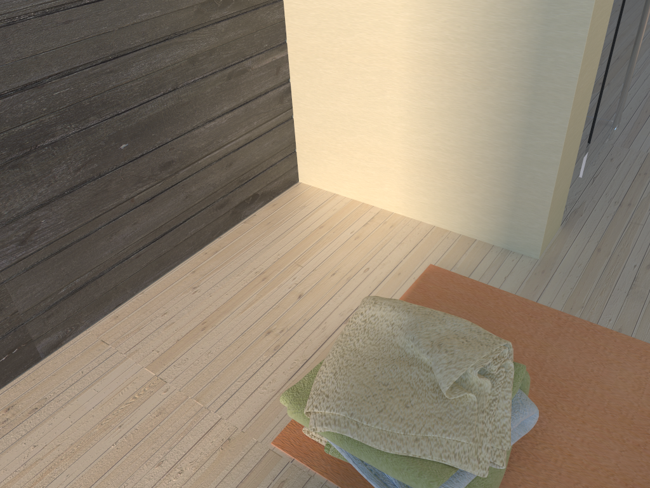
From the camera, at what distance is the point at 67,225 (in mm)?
1338

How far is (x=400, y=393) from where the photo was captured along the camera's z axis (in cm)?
107

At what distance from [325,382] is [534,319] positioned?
2.05 ft

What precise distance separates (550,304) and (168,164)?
3.56 ft

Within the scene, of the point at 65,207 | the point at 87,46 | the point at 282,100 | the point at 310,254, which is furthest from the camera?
the point at 282,100

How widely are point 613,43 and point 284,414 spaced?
1.44 meters

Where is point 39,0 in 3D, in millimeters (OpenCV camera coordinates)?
(-571, -487, 1127)

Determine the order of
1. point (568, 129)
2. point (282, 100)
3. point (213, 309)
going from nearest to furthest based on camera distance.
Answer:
1. point (568, 129)
2. point (213, 309)
3. point (282, 100)

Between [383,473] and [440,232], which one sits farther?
[440,232]

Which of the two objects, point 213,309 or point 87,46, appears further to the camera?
point 213,309

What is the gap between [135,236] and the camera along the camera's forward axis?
4.98 feet

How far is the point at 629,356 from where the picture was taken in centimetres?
132

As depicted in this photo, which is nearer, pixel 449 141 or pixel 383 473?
pixel 383 473

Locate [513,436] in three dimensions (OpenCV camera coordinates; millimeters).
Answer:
(360, 367, 1077)

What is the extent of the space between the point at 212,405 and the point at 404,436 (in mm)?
475

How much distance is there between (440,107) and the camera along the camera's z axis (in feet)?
5.14

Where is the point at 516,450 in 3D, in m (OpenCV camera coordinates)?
(0.38, 0.41, 1.13)

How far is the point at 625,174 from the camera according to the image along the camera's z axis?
1.99 meters

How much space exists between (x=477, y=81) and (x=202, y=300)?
0.94 meters

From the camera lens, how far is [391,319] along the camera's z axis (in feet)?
3.96

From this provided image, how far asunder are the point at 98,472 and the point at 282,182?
1.12 meters

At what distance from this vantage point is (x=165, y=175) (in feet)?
5.04

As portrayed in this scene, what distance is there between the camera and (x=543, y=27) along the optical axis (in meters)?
1.30
